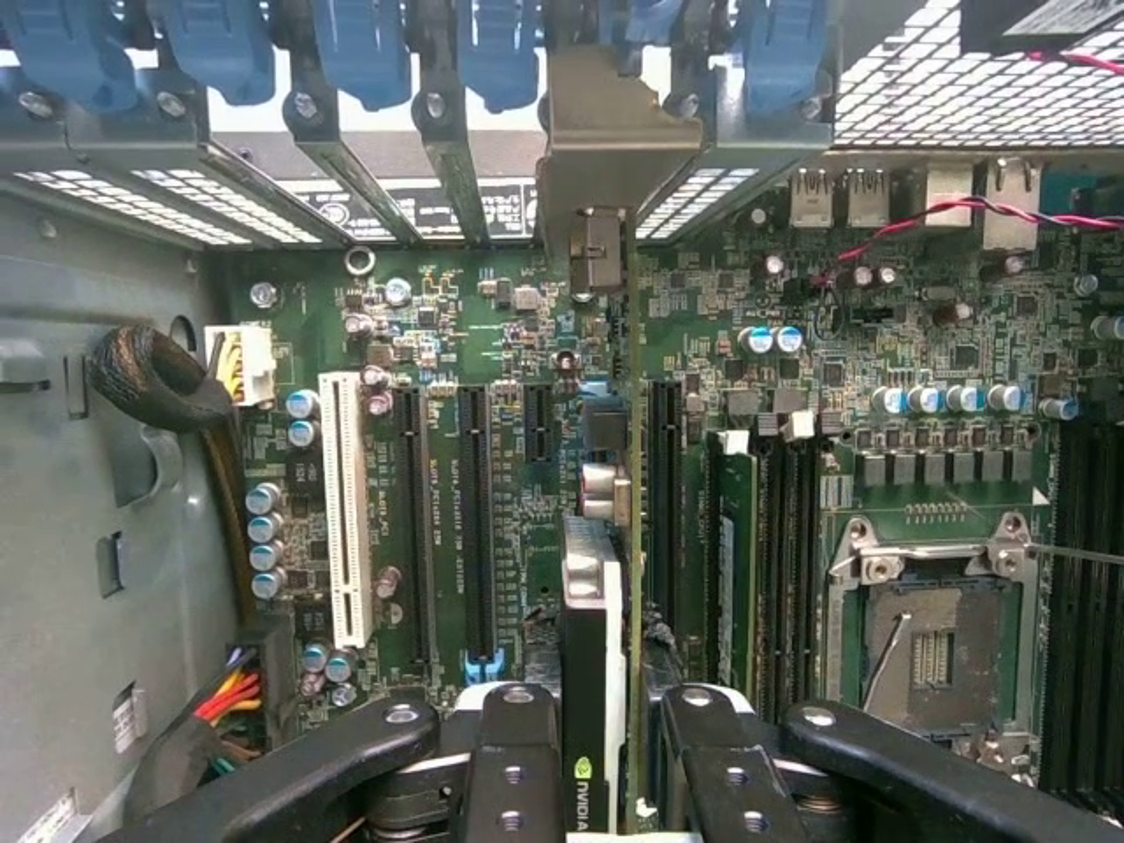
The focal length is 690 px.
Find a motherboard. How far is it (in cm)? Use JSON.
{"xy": [856, 420], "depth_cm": 23.1}
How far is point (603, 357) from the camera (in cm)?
22.5
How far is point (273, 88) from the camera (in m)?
0.10
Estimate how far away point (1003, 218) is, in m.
0.20
